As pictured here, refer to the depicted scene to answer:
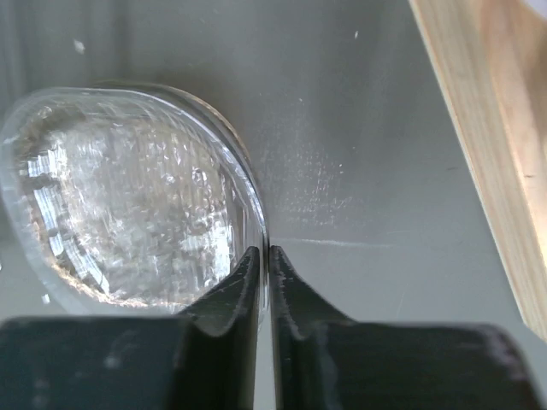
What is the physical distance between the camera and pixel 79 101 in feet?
0.56

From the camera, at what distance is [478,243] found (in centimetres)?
27.0

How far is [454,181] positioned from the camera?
0.25 metres

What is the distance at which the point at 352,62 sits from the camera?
0.701 ft

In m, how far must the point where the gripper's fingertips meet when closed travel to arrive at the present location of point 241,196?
0.05

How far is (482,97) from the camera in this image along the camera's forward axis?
0.617 ft

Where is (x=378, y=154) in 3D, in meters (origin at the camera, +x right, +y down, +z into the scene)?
(0.074, -0.038, 0.237)

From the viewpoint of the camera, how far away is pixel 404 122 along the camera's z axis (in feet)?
0.76

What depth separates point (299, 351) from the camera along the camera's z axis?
1.66 inches

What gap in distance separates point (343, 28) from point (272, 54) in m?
0.05

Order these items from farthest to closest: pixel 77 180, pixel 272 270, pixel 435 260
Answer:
pixel 435 260 → pixel 77 180 → pixel 272 270

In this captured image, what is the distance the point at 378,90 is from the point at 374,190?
0.07m

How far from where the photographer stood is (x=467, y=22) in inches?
6.58

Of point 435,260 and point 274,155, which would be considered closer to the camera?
point 274,155

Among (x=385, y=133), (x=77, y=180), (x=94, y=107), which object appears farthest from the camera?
(x=385, y=133)

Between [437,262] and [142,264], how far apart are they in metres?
0.23

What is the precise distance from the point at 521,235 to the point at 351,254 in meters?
0.12

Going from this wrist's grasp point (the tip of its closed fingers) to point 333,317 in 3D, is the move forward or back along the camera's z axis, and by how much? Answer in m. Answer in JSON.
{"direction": "back", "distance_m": 0.073}

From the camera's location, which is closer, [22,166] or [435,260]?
[22,166]

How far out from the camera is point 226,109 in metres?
0.22

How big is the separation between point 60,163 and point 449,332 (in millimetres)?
221

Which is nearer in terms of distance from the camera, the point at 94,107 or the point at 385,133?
the point at 94,107

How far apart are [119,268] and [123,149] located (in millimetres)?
77

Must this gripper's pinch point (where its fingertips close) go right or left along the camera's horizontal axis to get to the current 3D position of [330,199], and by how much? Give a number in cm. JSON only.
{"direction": "right", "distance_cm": 4.5}

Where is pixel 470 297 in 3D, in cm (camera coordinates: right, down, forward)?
(17.2, 7.9, 29.0)

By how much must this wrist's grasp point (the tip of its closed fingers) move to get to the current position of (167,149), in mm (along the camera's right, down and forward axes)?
(-56, -53, 40)

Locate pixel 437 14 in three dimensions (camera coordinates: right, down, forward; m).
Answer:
(0.092, -0.110, 0.187)
